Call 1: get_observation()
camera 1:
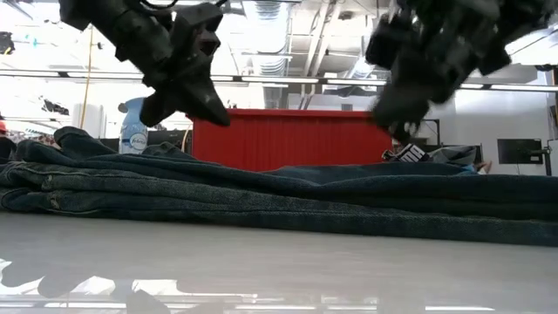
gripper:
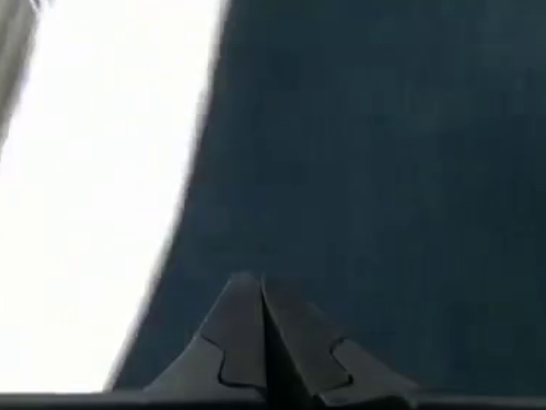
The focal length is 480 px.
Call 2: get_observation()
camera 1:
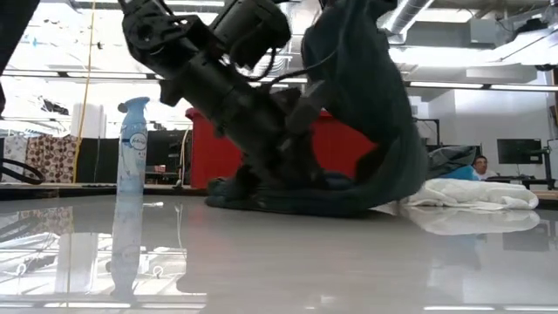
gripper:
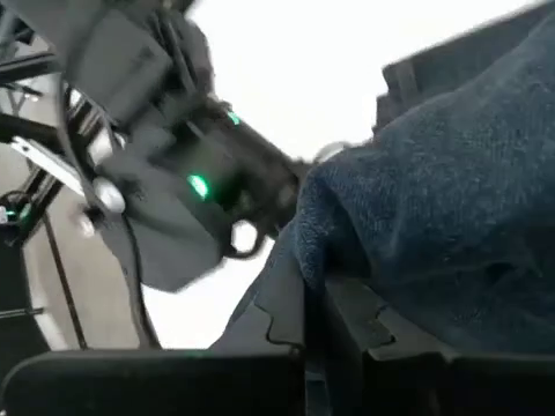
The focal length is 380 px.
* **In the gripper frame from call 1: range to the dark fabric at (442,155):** 0.223 m
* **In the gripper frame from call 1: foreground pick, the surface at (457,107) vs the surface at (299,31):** the surface at (457,107)
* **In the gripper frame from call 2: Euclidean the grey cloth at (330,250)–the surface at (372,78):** 0.312 m
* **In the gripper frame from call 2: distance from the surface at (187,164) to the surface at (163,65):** 0.060 m
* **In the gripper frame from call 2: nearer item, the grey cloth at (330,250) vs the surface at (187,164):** the grey cloth at (330,250)
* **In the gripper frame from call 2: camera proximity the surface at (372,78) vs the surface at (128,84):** the surface at (128,84)
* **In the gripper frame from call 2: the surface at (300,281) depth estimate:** 0.086 m
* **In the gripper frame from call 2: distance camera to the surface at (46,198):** 0.672 m
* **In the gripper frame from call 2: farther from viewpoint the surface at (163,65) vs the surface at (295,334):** the surface at (163,65)
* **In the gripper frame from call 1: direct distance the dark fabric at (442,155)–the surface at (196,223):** 0.121 m
